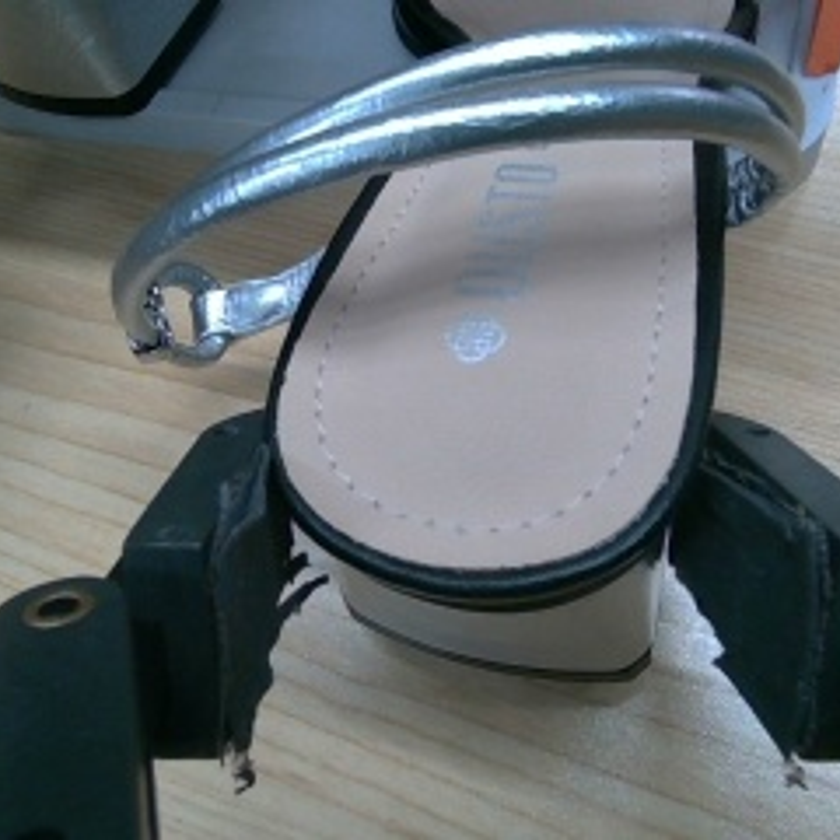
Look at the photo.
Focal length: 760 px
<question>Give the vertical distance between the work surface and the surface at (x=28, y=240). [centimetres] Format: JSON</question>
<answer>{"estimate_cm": 0.0}</answer>
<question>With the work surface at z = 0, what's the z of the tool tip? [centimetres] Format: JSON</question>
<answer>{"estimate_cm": 3.4}</answer>
